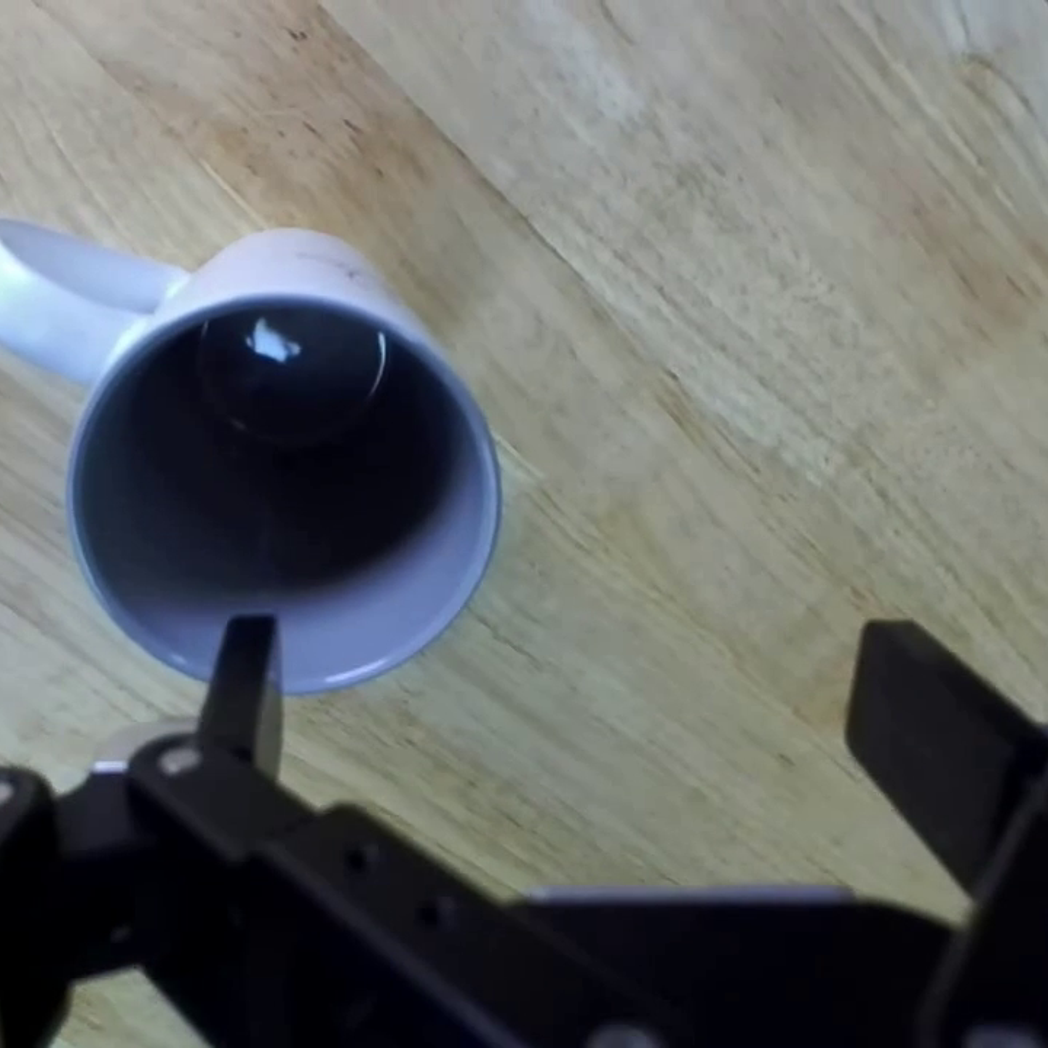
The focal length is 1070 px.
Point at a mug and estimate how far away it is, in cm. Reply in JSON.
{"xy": [288, 495], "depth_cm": 31.0}
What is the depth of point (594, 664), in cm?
38.0
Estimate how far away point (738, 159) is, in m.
0.309
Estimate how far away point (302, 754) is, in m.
0.391
